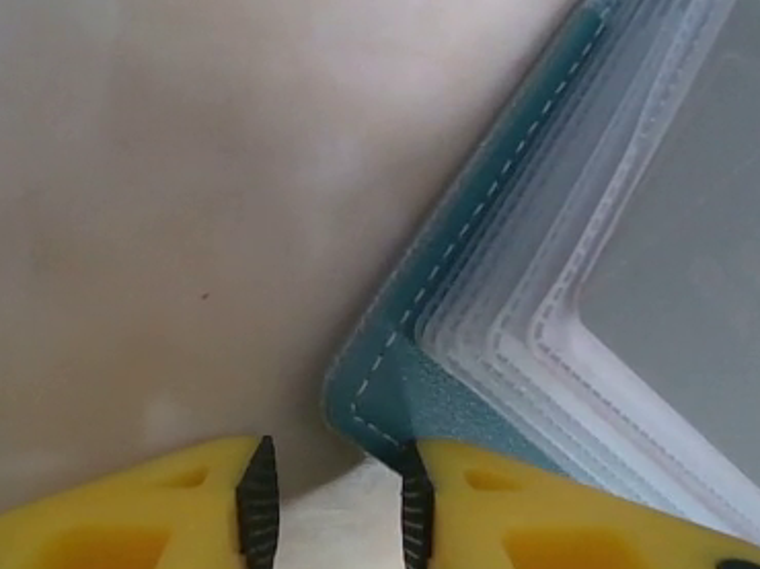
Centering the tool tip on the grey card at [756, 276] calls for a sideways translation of 0.052 m right.
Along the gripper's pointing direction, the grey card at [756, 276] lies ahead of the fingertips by 0.015 m.
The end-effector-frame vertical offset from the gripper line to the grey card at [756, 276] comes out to 0.018 m up.
